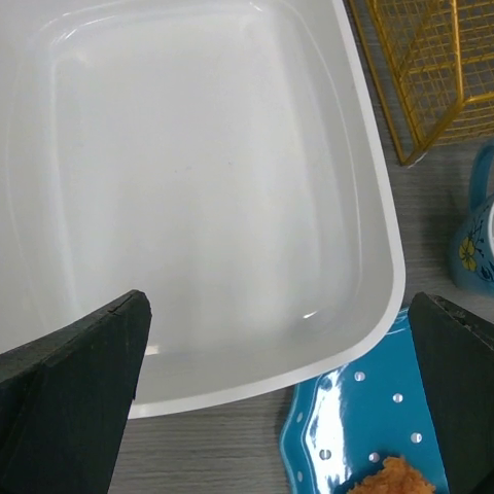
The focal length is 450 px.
A puck slides from the white tub at [172, 172] horizontally toward the left border of the image. Will it go over the image's central vertical line?
No

To get the white tub at [172, 172] out of the picture by the shortest sideways route, do I slide it left or right?
Left

